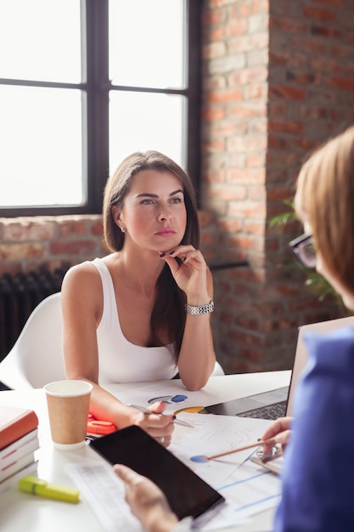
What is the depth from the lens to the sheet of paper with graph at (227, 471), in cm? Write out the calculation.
Edge pixels: (217, 415), (217, 531)
Physical size parallel to the image plane ≈ 20.1 cm
Apparent size = 531 - 415 = 116 px
Focal length ≈ 600 px
Distance from the camera = focal length × physical size / apparent size = 600 × 20.1 / 116 = 104.0 cm
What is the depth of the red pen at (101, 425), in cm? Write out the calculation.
Edge pixels: (87, 424), (116, 429)
Physical size parallel to the image plane ≈ 5.9 cm
Apparent size = √((116 - 87)² + (429 - 424)²) = 29 px
Distance from the camera = focal length × physical size / apparent size = 600 × 5.9 / 29 = 122.1 cm
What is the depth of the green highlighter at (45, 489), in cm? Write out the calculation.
Edge pixels: (19, 481), (79, 499)
Physical size parallel to the image plane ≈ 9.8 cm
Apparent size = √((79 - 19)² + (499 - 481)²) = 63 px
Distance from the camera = focal length × physical size / apparent size = 600 × 9.8 / 63 = 93.3 cm
